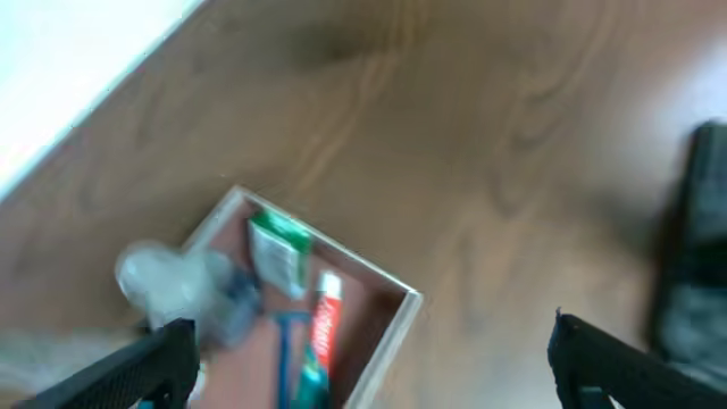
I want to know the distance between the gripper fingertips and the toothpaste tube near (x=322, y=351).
I estimate 28.3 cm.

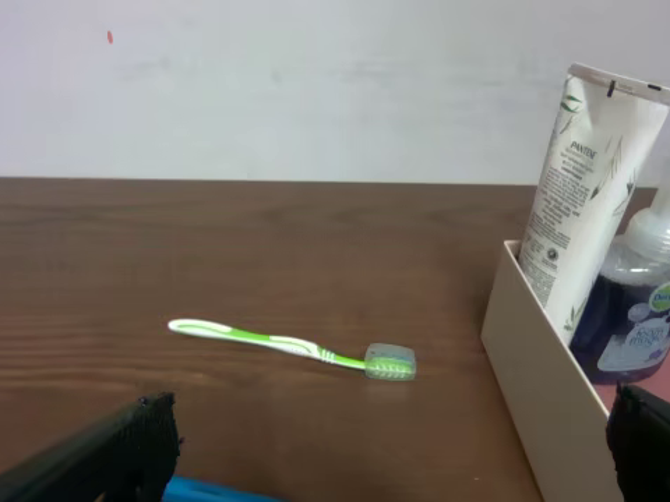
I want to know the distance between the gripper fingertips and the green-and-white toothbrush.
I estimate 22.8 cm.

